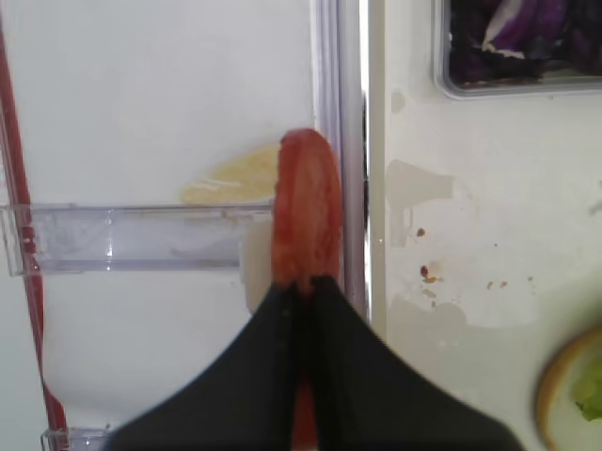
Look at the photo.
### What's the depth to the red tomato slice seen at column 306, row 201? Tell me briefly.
Estimated at 115 millimetres.

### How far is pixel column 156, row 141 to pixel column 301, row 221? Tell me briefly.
Somewhere around 144 millimetres.

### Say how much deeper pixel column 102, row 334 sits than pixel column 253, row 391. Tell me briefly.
Looks like 191 millimetres.

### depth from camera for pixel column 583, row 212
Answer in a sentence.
It's 213 millimetres away.

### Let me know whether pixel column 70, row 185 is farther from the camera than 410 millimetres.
No

